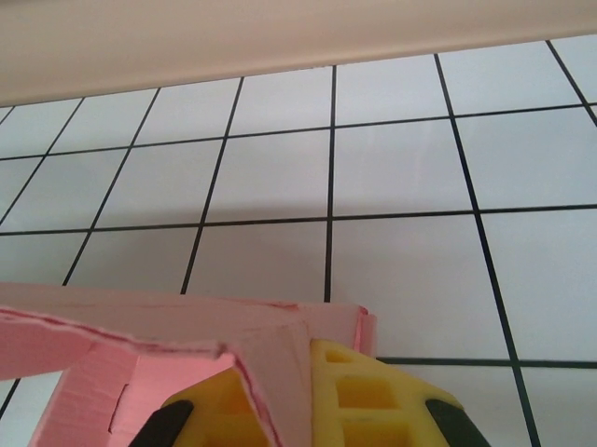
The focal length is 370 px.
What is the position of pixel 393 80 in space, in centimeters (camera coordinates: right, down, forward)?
(9.0, -14.0, 34.9)

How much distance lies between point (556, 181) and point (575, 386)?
5.41 inches

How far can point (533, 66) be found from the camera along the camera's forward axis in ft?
1.065

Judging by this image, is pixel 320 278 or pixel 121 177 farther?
pixel 121 177

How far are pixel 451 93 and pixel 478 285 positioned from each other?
0.187m

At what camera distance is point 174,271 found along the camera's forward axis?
0.265 meters

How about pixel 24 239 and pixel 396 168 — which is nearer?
pixel 396 168

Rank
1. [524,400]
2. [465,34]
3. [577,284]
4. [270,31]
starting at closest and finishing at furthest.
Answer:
[524,400], [577,284], [465,34], [270,31]

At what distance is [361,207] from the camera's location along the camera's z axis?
0.880 feet

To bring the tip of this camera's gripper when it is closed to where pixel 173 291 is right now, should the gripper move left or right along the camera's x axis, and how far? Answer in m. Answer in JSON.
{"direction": "left", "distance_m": 0.089}

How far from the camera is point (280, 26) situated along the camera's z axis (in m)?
0.386

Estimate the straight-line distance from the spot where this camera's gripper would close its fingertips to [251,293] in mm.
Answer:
154

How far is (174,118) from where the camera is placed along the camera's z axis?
1.236 ft

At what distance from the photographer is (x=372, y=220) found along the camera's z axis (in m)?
0.260

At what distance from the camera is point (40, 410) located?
0.728 feet

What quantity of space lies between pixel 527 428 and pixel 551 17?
0.368 m

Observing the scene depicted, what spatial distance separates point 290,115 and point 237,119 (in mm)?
53

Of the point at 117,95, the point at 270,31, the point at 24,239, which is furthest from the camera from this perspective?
the point at 117,95

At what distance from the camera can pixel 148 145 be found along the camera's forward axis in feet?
1.176

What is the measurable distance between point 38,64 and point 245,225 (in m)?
0.386

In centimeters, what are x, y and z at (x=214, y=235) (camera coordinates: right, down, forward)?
(-6.3, 0.6, 27.8)

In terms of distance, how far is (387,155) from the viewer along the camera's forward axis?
11.55 inches

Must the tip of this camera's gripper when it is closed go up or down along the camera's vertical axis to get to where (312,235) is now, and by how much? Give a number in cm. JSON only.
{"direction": "up", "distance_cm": 2.9}

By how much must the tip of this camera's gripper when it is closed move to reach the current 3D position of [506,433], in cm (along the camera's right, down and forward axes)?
(9.7, 6.4, 8.1)

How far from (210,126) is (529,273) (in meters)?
0.293

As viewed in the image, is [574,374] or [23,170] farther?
[23,170]

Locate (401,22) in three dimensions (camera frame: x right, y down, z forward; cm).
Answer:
(10.4, -20.7, 36.9)
